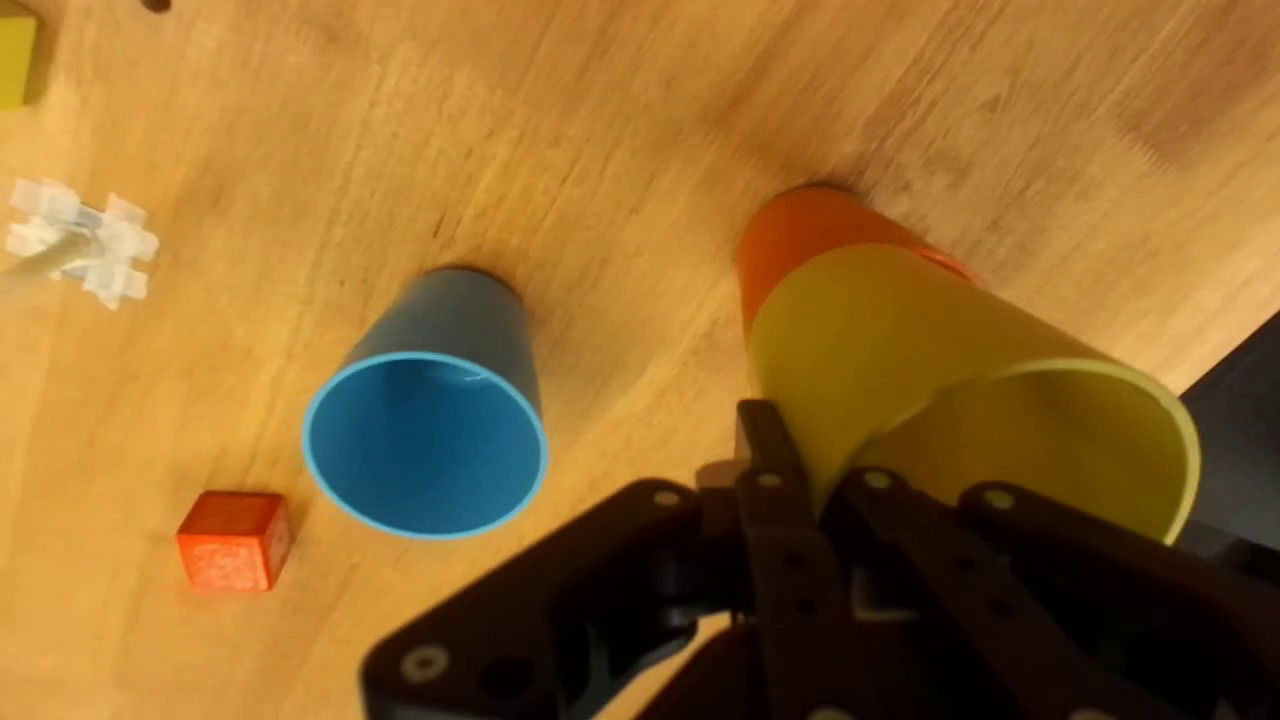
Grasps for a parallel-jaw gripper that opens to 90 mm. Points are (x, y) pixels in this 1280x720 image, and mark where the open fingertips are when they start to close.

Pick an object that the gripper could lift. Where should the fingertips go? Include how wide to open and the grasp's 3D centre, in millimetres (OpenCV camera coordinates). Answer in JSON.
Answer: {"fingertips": [[266, 482], [295, 573]], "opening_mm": 61, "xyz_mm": [-174, 80, 354]}

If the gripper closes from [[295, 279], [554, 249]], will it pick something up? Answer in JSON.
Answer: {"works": false, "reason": "slips"}

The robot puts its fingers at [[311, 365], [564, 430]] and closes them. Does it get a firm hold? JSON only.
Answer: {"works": true}

